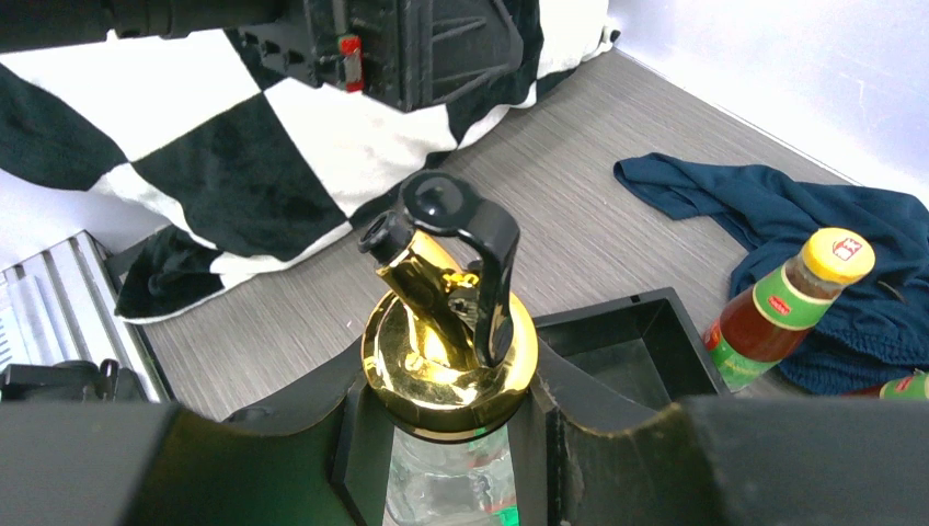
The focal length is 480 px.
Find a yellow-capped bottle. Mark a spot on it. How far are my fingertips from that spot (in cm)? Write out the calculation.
Where the fingertips would meet: at (449, 326), depth ≈ 14.9 cm
Yellow-capped bottle: at (759, 329), depth ≈ 32.3 cm
Ahead = object depth − fingertip depth = 32.3 − 14.9 = 17.4 cm
Right of the fingertips ≈ 21.0 cm
Down from the fingertips ≈ 2.3 cm
Distance = √(ahead² + right² + down²) = √(17.4² + 21.0² + 2.3²) = 27.4 cm
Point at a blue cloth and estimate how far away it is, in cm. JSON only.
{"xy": [866, 347], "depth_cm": 37.6}
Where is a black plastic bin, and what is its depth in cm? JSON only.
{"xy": [627, 339], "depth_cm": 43.6}
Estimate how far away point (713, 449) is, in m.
0.033
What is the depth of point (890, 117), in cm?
49.2
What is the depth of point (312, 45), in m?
0.167
